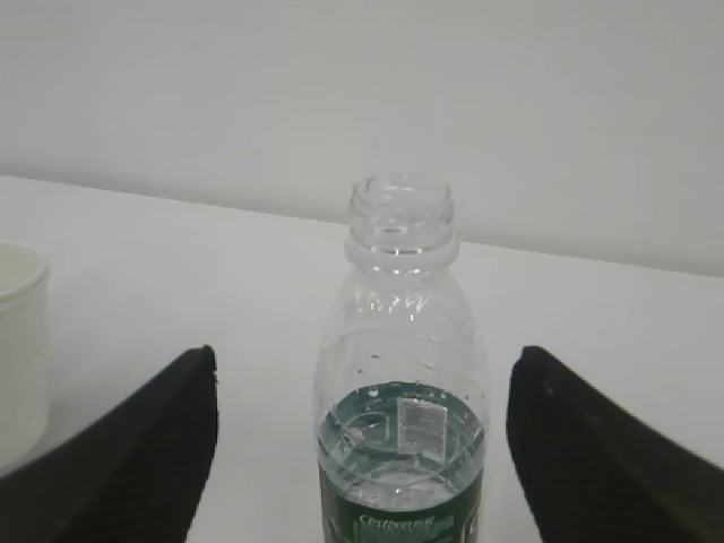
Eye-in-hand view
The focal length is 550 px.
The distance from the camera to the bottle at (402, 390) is 20.6 cm.
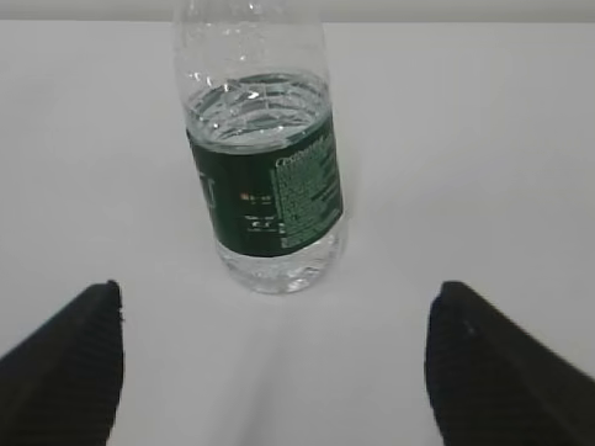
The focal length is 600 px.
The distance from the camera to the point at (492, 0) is 47.1 cm.
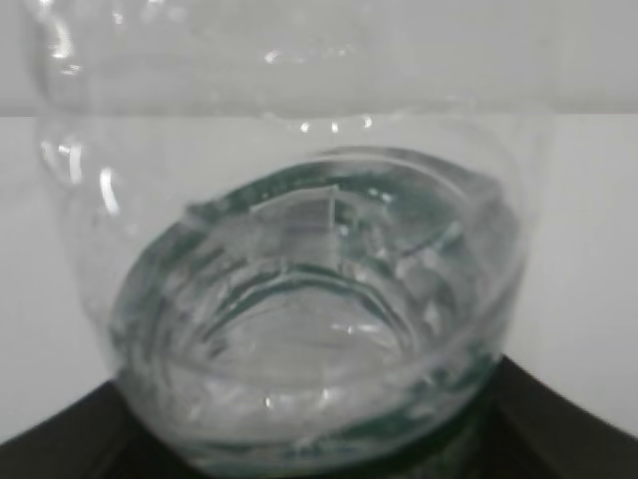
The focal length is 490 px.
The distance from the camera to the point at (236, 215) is 26.6 cm.
